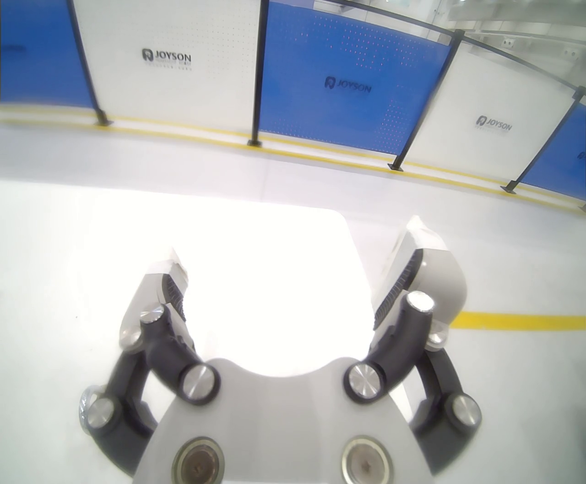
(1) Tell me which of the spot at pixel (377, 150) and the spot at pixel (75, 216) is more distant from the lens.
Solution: spot at pixel (377, 150)
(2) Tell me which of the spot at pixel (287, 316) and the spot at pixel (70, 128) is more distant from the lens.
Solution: spot at pixel (70, 128)
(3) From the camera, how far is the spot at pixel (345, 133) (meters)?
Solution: 2.00
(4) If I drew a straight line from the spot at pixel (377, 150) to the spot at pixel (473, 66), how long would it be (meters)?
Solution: 0.93
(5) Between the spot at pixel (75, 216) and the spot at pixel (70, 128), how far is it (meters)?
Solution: 2.24
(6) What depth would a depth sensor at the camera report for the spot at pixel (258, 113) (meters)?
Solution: 1.87
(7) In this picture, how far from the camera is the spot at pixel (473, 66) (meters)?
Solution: 1.57
